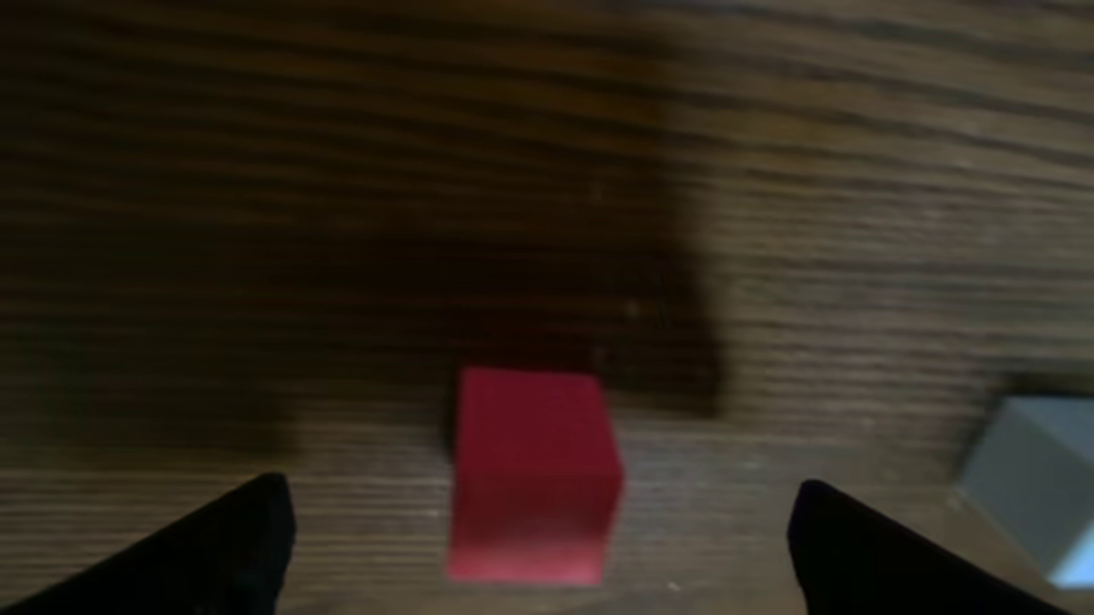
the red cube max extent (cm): 3.5
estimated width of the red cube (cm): 2.5
